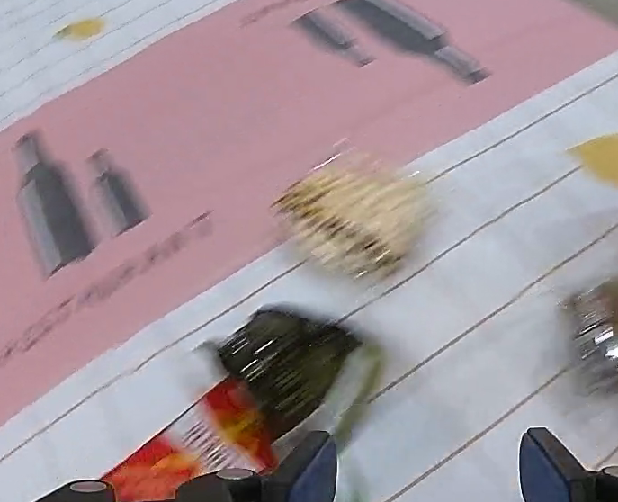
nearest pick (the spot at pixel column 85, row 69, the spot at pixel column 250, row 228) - The spot at pixel column 250, row 228
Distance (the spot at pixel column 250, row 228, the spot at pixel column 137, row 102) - 18.9 cm
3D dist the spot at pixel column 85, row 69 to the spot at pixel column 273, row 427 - 42.0 cm
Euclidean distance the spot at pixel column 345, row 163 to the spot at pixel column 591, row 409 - 19.9 cm
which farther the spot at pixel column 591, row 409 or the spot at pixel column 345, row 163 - The spot at pixel column 345, row 163
